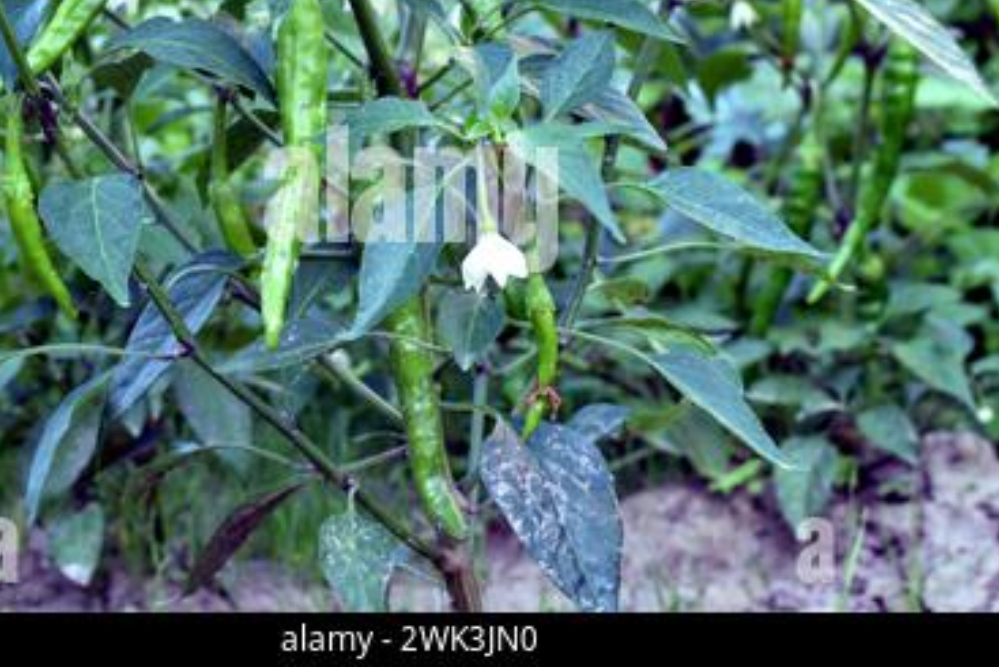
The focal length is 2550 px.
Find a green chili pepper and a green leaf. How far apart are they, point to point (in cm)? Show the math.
Green chili pepper: at (303, 148), depth ≈ 70.7 cm
Green leaf: at (559, 510), depth ≈ 70.2 cm
Gap in the image plane ≈ 12.2 cm
Depth gap = 70.7 − 70.2 = 0.5 cm
Straight-line distance = √(gap in the image plane² + depth gap²) = √(12.2² + 0.5²) = 12.2 cm
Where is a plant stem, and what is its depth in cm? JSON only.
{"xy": [638, 77], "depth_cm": 78.7}
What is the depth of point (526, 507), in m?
0.702
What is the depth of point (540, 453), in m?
0.723
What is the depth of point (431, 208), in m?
0.664
